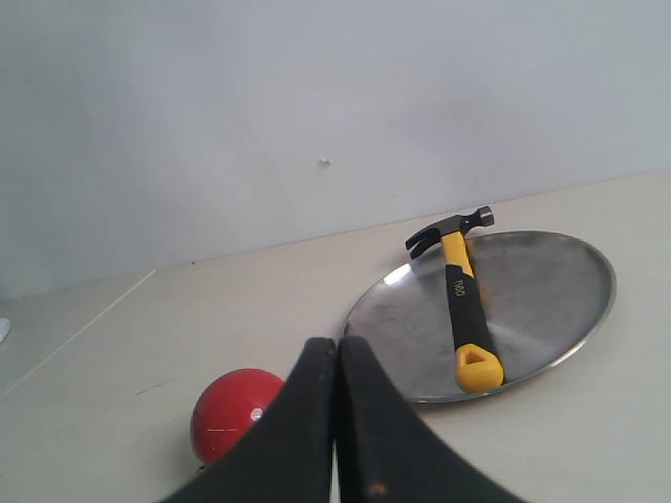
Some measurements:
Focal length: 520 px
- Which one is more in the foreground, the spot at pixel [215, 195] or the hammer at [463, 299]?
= hammer at [463, 299]
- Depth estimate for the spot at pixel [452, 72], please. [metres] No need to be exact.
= 0.65
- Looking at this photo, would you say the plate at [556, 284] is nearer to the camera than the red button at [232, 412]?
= no
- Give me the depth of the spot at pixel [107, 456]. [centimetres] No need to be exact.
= 56
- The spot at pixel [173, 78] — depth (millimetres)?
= 793
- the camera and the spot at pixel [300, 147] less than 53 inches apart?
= yes
